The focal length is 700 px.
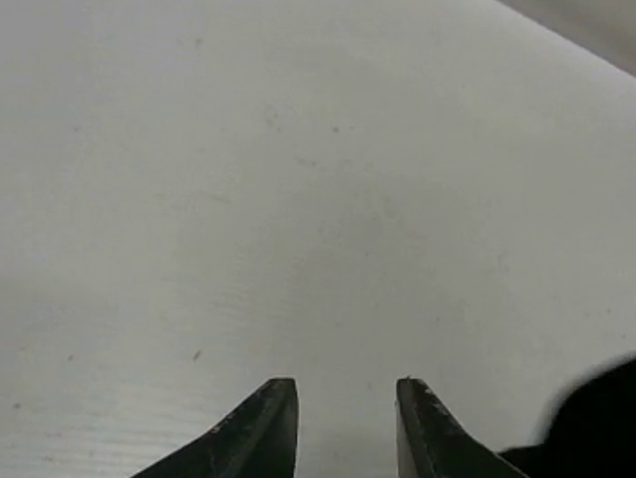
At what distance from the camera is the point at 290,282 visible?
1.205 ft

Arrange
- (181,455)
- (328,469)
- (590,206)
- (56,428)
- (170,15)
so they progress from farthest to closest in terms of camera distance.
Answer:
(590,206) > (170,15) > (328,469) > (56,428) > (181,455)

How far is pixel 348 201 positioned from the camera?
413 millimetres

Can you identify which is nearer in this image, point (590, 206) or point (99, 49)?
point (99, 49)

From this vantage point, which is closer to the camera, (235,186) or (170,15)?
(235,186)

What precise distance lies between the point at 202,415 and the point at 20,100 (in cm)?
16.8

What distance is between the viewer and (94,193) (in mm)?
337

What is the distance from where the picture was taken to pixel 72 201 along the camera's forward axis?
1.083ft

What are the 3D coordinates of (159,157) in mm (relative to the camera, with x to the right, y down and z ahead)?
(-79, -40, 363)

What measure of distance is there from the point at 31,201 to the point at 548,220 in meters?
0.344

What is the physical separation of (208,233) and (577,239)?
0.289 meters

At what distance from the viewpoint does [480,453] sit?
0.308 feet

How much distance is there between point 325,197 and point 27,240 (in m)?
0.161

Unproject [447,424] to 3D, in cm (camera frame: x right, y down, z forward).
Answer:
(2.0, 2.9, 10.7)

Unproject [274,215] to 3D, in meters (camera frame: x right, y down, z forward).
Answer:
(-0.022, -0.012, 0.382)

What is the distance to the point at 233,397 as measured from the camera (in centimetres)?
32.2

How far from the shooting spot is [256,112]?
0.409m

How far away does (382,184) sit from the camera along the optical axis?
17.04 inches

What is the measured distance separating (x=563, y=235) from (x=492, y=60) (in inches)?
5.94

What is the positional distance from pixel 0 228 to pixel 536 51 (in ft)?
1.488

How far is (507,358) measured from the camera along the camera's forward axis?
1.372 feet

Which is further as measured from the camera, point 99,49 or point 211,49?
point 211,49

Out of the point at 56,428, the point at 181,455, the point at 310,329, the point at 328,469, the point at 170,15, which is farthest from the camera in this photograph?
the point at 170,15
